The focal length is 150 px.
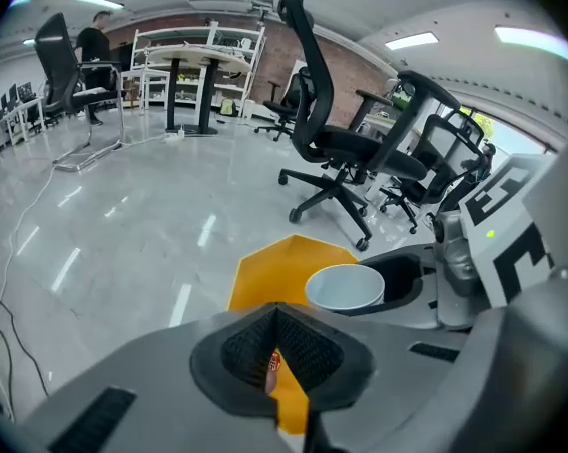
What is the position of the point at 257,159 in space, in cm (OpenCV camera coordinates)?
(-20.9, -55.7, 118.0)

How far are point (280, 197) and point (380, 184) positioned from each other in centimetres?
97.7

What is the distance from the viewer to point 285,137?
2.215 m

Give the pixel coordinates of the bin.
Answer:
(275, 272)

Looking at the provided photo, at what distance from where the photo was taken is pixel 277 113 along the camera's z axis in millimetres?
1699

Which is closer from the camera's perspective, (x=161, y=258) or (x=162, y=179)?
(x=161, y=258)

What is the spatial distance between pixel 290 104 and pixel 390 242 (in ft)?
7.348

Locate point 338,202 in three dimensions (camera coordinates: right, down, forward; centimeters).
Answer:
(39.2, -17.5, 106.8)

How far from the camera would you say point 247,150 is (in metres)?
1.273

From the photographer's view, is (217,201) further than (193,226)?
Yes

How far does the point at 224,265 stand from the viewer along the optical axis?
1.451 ft

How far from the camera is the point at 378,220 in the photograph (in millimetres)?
1104

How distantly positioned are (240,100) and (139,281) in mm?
4177

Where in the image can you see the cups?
(346, 287)

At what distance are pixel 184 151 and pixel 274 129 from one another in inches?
58.69

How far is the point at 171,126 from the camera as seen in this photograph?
1.143 metres

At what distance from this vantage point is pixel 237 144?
4.352 ft

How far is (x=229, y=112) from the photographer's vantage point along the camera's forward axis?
2.523 meters

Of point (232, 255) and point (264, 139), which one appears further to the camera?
point (264, 139)
